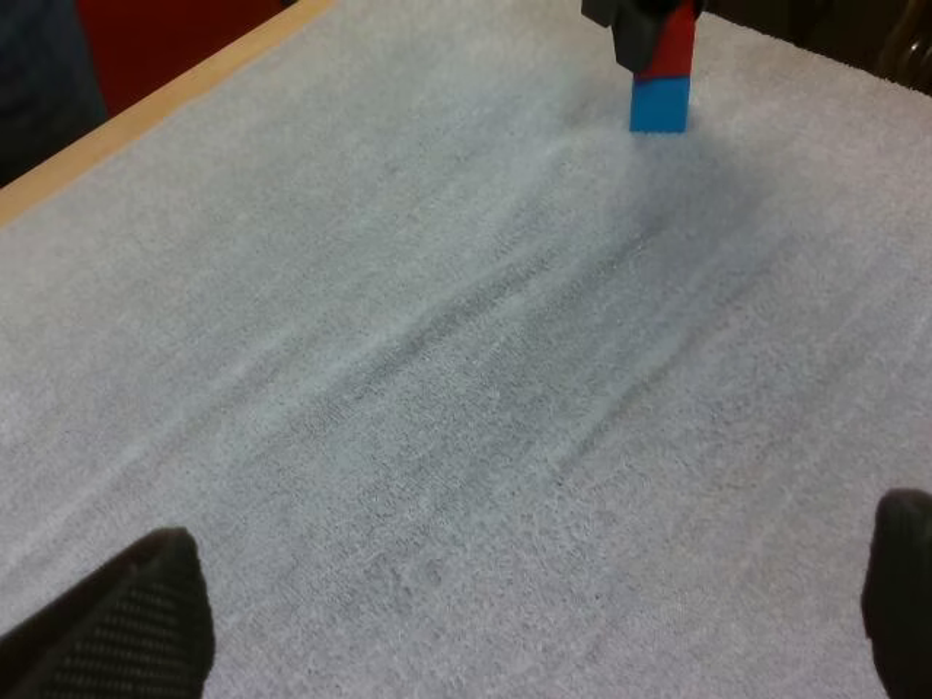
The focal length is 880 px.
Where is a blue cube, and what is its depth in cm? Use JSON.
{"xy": [658, 98], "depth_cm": 61.3}
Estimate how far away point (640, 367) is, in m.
0.510
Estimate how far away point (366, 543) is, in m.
0.457
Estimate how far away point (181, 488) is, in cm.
48.8
